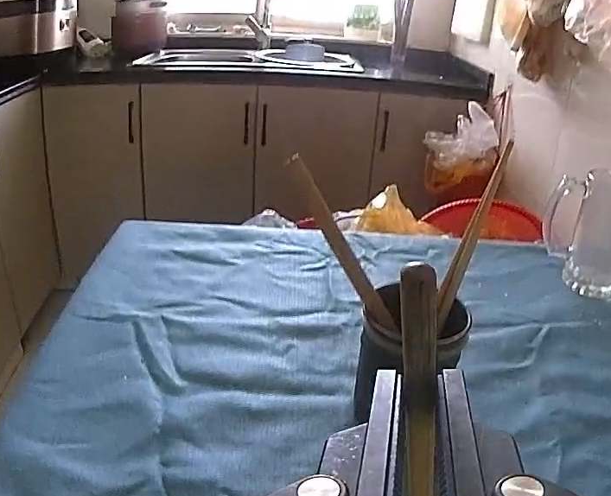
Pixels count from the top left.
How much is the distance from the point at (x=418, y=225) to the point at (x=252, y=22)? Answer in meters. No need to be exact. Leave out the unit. 1.10
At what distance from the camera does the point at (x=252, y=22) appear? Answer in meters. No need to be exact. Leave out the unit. 1.76
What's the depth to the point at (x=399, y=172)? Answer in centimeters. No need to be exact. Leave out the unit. 165
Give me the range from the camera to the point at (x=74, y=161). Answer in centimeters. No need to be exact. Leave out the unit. 163
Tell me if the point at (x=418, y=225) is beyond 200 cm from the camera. No
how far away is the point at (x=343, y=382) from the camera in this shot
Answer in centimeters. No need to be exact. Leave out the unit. 46
